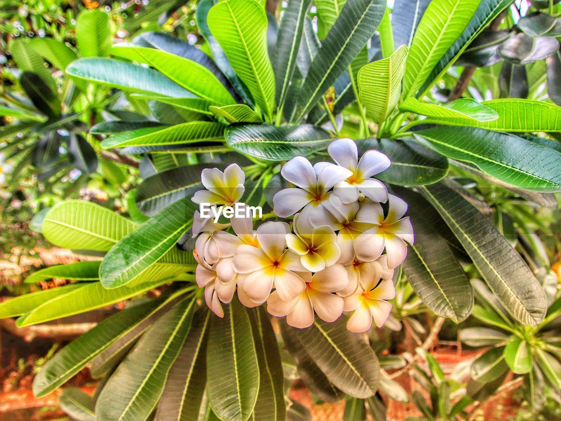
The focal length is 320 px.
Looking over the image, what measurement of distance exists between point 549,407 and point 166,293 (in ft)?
3.27

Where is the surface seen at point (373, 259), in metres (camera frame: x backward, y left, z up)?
(-0.29, -0.08, -0.04)

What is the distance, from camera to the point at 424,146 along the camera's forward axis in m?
0.41

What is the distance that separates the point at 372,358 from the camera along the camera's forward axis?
44 centimetres

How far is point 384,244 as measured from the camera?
289mm

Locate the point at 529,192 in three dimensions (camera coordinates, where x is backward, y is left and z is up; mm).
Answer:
(-484, -377, 27)

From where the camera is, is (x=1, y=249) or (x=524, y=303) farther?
(x=1, y=249)

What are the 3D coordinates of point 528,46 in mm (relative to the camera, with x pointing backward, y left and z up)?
(-473, -367, 244)

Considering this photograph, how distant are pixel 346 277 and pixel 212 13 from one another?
1.01 ft

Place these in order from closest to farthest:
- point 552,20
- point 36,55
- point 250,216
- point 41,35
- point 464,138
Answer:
point 250,216 → point 464,138 → point 552,20 → point 36,55 → point 41,35

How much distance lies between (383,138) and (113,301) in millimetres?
440

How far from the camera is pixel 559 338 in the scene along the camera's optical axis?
692 millimetres

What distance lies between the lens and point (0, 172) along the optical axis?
3.67 feet

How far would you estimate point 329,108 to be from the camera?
1.78 ft

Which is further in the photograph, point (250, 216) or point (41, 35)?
point (41, 35)

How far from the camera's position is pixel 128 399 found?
16.3 inches

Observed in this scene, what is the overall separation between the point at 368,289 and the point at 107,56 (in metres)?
0.76

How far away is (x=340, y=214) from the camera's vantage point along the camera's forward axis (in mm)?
277

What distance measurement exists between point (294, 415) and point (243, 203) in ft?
1.77

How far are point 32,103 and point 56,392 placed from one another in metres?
0.77

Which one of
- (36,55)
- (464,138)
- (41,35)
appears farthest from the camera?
(41,35)

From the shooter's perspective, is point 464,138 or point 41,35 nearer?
point 464,138

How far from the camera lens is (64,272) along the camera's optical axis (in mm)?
454
